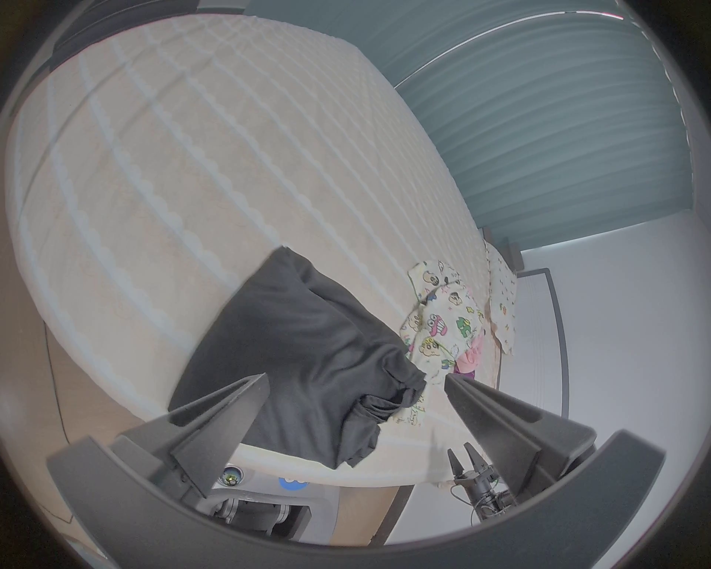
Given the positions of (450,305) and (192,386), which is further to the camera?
(450,305)

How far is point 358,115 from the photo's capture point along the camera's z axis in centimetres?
41.7

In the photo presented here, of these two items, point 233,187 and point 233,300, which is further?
point 233,187

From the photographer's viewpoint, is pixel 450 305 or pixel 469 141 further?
pixel 469 141

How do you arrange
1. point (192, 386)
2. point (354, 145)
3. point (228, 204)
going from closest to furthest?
point (192, 386) → point (228, 204) → point (354, 145)

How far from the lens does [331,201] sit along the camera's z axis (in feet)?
0.985

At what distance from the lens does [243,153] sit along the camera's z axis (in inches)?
8.12

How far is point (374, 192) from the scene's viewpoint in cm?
39.0

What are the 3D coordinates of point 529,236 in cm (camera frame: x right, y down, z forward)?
(158.0, -43.8, 133.2)

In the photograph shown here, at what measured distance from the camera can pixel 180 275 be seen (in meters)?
0.148

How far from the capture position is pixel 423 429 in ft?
1.222

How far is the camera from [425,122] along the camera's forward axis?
1.065 m

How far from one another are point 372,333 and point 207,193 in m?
0.290

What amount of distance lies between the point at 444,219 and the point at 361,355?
643 mm

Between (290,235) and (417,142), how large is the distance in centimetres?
82.0

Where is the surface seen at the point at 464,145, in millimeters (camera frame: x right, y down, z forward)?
(787, -999, 1069)

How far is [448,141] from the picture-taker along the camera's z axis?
1103 mm

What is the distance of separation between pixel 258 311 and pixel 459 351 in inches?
14.01

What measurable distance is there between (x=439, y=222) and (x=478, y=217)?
1206 millimetres

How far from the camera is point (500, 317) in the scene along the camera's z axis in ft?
2.924

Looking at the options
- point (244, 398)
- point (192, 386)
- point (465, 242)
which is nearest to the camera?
point (244, 398)

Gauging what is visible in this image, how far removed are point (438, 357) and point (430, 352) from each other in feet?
0.070

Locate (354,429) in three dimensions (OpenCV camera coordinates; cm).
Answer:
(0.0, 19.6, 22.2)
